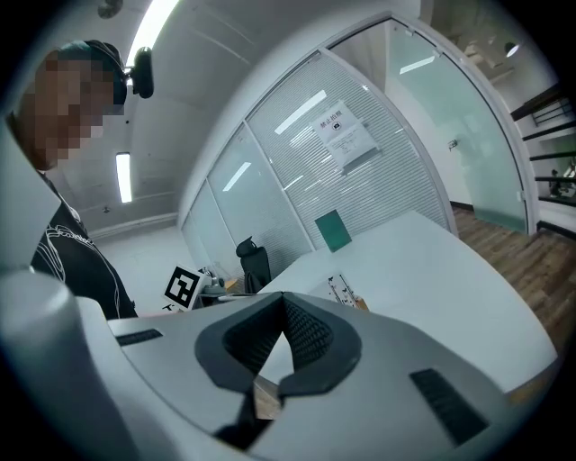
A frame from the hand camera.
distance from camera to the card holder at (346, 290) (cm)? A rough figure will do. 26 centimetres
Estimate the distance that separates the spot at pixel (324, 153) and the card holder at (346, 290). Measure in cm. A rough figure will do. 105 centimetres
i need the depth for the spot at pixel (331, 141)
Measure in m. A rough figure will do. 0.93 metres
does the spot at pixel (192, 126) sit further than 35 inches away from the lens yes
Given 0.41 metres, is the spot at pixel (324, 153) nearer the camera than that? no
